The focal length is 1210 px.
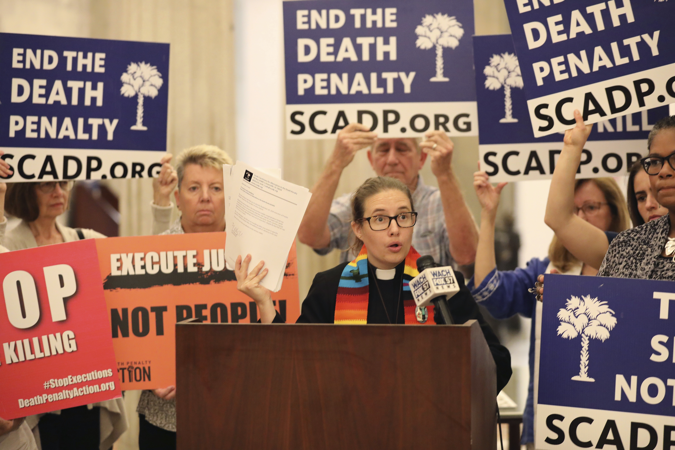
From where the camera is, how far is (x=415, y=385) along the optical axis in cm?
242

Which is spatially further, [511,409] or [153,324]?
[511,409]

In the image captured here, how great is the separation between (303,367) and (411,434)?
0.87 ft

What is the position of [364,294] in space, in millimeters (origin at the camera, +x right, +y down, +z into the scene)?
(83, 212, 3686)

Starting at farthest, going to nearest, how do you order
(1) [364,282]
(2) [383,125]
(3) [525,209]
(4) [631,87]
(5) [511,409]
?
(3) [525,209], (5) [511,409], (2) [383,125], (4) [631,87], (1) [364,282]

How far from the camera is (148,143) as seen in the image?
18.3 feet

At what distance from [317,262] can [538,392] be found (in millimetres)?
6415

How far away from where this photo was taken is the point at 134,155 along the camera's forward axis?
5.54 meters

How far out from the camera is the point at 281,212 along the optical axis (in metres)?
3.42

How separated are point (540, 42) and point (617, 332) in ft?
6.07

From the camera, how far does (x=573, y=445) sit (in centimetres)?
308

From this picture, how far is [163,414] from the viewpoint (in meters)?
4.71

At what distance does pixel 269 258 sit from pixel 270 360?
1.07m

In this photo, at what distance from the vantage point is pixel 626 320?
9.87 ft

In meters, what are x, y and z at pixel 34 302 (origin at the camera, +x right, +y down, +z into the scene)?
(-1.08, 0.28, 4.30)

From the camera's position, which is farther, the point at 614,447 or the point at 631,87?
the point at 631,87

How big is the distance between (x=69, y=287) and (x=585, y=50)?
210cm

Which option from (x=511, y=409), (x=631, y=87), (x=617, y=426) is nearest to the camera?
(x=617, y=426)

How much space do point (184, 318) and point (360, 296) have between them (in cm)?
125

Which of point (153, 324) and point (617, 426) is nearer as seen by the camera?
point (617, 426)

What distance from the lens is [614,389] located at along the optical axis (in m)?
3.02

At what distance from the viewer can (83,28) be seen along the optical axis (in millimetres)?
9617

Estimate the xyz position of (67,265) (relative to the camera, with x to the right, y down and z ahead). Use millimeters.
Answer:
(-982, 149, 4398)
